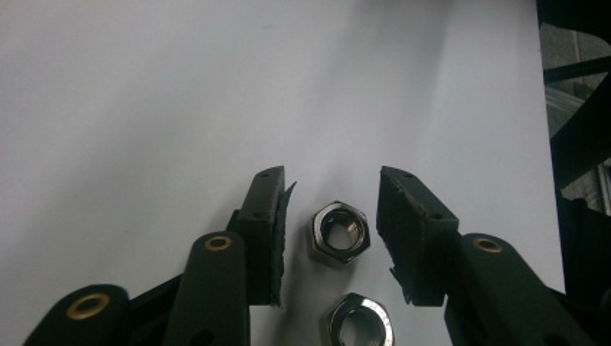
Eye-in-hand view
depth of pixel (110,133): 12.3 cm
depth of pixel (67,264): 10.0 cm
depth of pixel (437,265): 7.4 cm
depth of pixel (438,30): 19.1 cm
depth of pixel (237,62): 15.1 cm
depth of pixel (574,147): 33.9 cm
